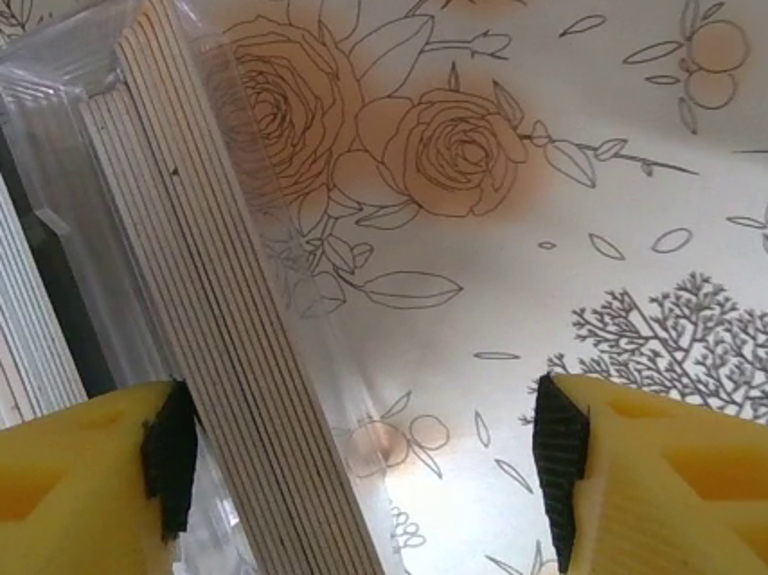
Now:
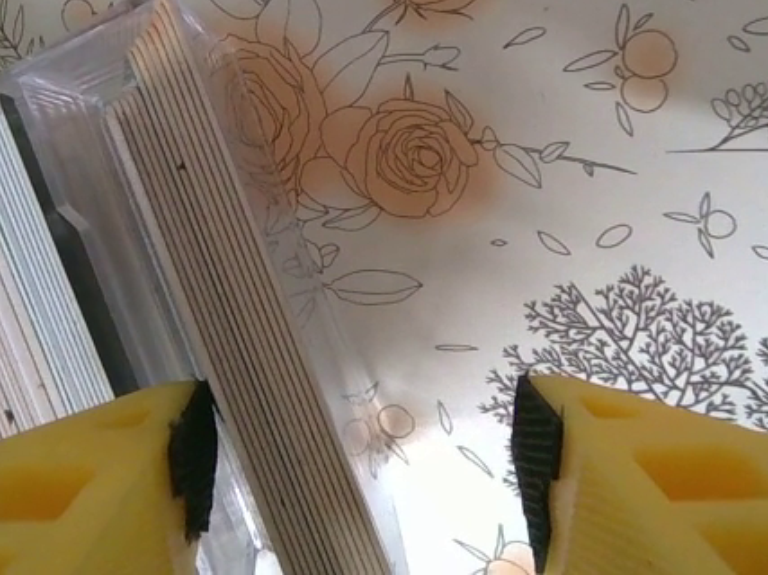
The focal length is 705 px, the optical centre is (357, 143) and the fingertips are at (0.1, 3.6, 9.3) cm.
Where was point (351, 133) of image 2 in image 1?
[390, 125]
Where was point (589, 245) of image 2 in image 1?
[644, 249]
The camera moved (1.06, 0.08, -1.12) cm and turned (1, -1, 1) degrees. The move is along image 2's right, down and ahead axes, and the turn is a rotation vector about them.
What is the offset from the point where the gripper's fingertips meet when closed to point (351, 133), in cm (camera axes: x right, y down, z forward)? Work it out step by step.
Same point in image 1: (390, 125)
Lens distortion: small
Without the rotation = (390, 125) rotated by (-1, 1, -1) degrees = (402, 137)
Shift in x = 402 - 351 = 51 px
Pixels from centre = 402 - 357 = 45 px
Depth = (focal length × move right - pixels from centre × move ahead) / shift = (705 × 1.06 - 45 × (-1.12)) / 51 = (747.3 - (-50.4)) / 51 = 797.7 / 51 = 15.6 cm
Right of the camera = (x - centre x) × depth / focal length = (351 - 357) × 15.6 / 705 = -0.1 cm
Down from the camera = (y - centre y) × depth / focal length = (133 - 143) × 15.6 / 705 = -0.2 cm
Offset = (right, down, depth) - fingertips = (-0.1, -0.2, 15.6) - (0.1, 3.6, 9.3) = (-0.2, -3.8, 6.3) cm
Would the fingertips close on that exact spot? no
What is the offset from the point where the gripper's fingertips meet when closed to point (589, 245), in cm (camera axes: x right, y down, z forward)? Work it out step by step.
Same point in image 1: (644, 249)
Lens distortion: small
Without the rotation = (644, 249) rotated by (-1, 1, -1) degrees = (661, 257)
Shift in x = 661 - 589 = 72 px
Pixels from centre = 661 - 357 = 304 px
Depth = (focal length × move right - pixels from centre × move ahead) / shift = (705 × 1.06 - 304 × (-1.12)) / 72 = (747.3 - (-340.48)) / 72 = 1087.78 / 72 = 15.1 cm
Right of the camera = (x - centre x) × depth / focal length = (589 - 357) × 15.1 / 705 = 5.0 cm
Down from the camera = (y - centre y) × depth / focal length = (245 - 143) × 15.1 / 705 = 2.2 cm
Offset = (right, down, depth) - fingertips = (5.0, 2.2, 15.1) - (0.1, 3.6, 9.3) = (4.9, -1.4, 5.8) cm
Would the fingertips close on that exact spot? no
